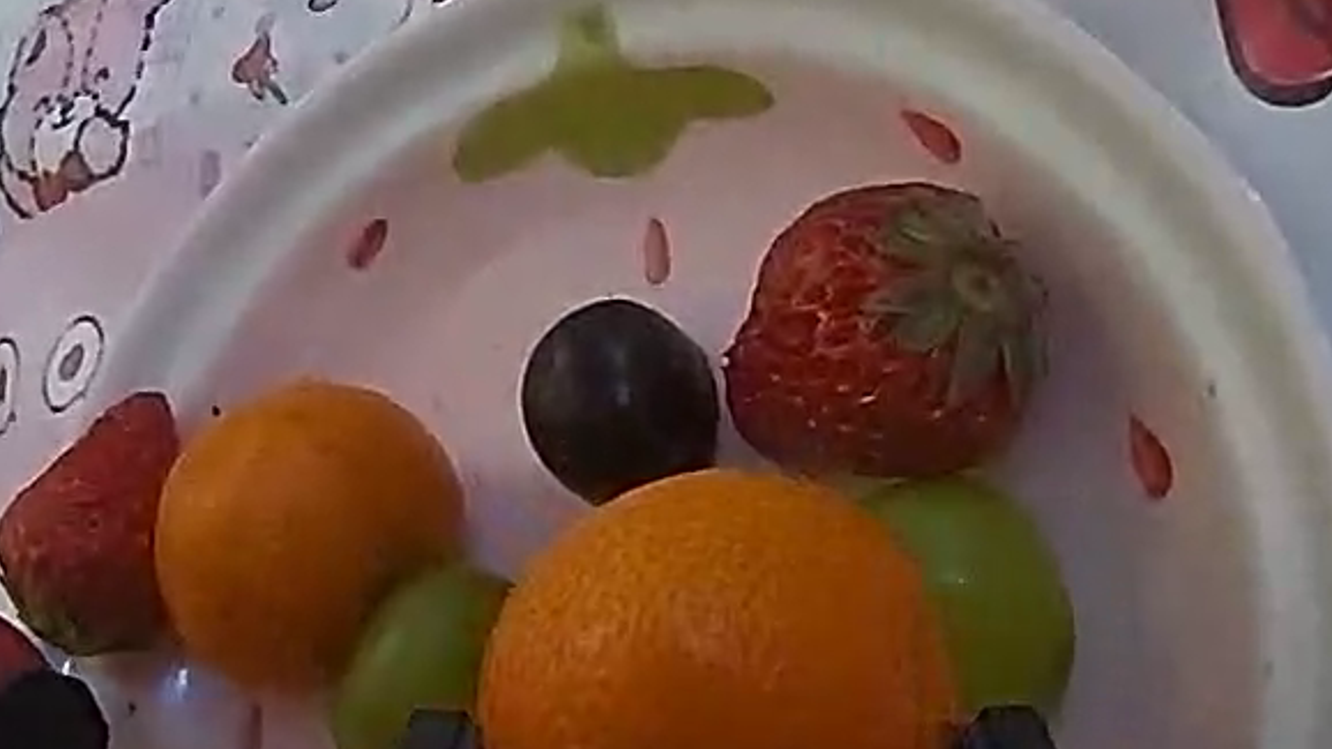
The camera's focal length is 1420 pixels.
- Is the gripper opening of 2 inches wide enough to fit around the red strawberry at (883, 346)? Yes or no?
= yes
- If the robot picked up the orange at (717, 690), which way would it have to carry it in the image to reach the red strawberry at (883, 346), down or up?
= up
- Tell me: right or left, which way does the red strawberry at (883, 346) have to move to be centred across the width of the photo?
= left
